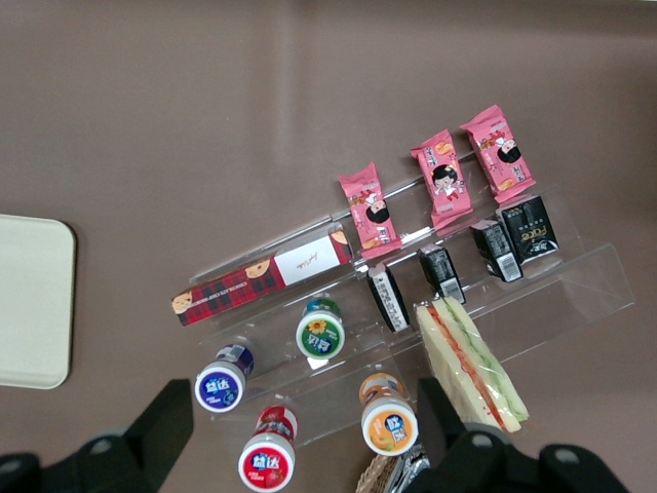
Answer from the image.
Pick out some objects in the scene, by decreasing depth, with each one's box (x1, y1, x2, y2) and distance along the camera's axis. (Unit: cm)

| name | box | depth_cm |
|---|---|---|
| white tray | [0, 215, 76, 389] | 60.4 |
| clear plastic display rack | [191, 155, 634, 459] | 60.2 |
| pink snack packet | [338, 162, 401, 260] | 53.1 |
| pink snack packet | [411, 129, 472, 231] | 52.8 |
| pink snack packet | [461, 105, 536, 203] | 52.6 |
| red plaid cookie box | [171, 230, 353, 326] | 49.7 |
| small black box | [497, 195, 558, 264] | 48.0 |
| small black box | [368, 263, 410, 332] | 46.5 |
| small black box | [418, 244, 466, 304] | 46.0 |
| small black box | [470, 220, 524, 282] | 45.9 |
| sandwich | [416, 297, 529, 432] | 38.8 |

